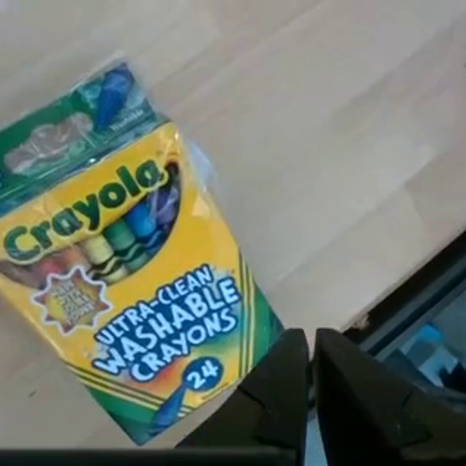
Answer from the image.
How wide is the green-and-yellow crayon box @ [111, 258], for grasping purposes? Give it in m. 0.070
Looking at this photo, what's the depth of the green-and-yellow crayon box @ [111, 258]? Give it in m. 0.153
